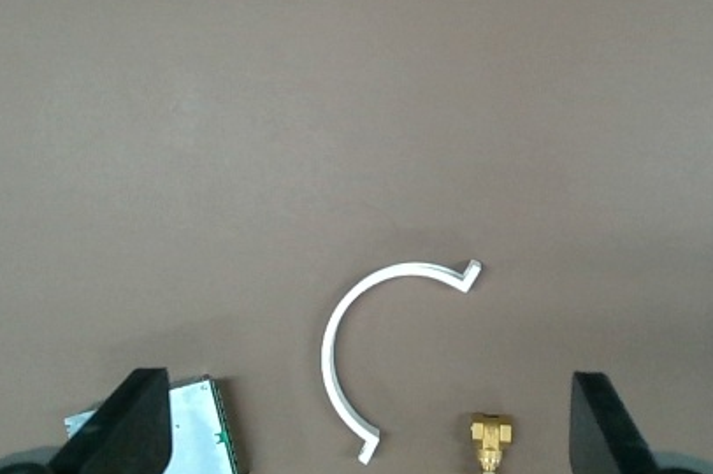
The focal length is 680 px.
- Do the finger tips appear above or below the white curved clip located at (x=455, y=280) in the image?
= below
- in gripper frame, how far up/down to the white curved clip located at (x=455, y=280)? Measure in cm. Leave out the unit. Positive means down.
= 8.7
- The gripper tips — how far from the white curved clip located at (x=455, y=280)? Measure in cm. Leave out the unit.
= 43.3
